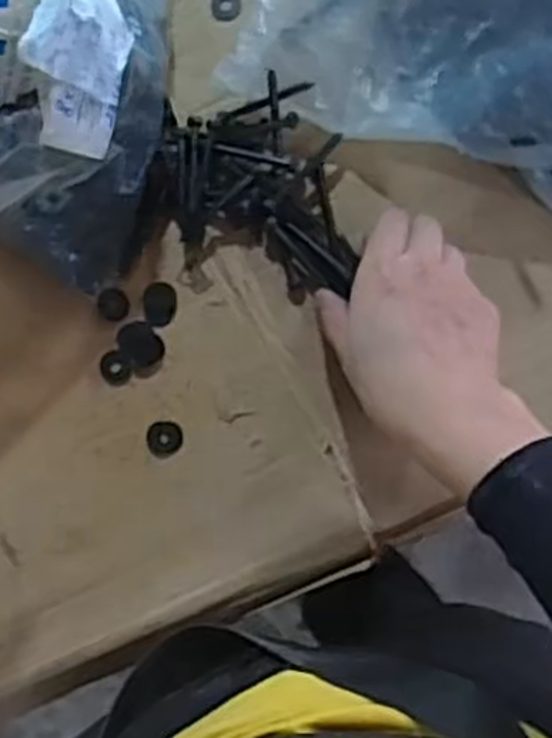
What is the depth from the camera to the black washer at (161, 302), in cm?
56.9
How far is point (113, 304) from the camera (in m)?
0.57
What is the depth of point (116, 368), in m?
0.56
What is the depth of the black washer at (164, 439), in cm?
55.8
